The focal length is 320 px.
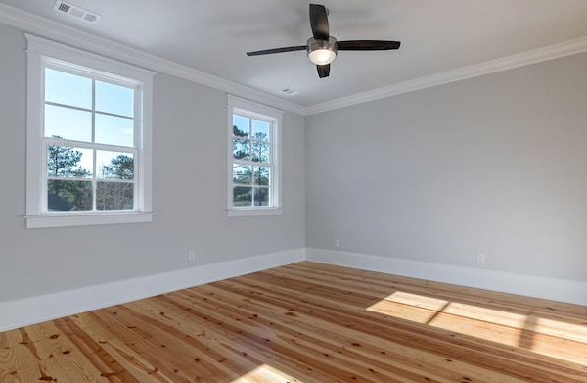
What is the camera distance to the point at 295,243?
575 centimetres

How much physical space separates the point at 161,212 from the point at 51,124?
54.8 inches

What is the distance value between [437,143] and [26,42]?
4.70 metres

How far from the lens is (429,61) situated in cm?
386

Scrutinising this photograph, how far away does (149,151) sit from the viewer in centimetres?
380

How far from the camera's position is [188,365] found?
7.15ft

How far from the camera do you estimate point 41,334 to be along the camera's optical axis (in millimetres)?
2720

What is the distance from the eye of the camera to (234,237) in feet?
15.5

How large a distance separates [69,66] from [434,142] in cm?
440

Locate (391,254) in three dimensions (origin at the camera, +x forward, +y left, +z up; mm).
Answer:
(4792, -1478, -940)

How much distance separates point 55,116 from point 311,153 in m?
3.78

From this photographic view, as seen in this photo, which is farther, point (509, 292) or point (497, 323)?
point (509, 292)

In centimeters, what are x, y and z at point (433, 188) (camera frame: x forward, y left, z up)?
(442, -195, 4)

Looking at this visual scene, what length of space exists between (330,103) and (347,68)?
4.85ft

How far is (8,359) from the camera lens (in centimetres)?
229

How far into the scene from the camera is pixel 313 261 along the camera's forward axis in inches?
226

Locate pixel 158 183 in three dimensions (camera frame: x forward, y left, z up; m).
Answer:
(3.90, 1.62, 0.09)

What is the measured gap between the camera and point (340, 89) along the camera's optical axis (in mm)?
4875

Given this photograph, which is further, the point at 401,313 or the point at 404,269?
the point at 404,269

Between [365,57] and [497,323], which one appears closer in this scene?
[497,323]

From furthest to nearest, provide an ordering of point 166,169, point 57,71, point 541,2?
1. point 166,169
2. point 57,71
3. point 541,2

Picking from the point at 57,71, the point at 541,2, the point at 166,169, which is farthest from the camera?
the point at 166,169

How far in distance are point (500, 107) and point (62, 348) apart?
16.5 ft
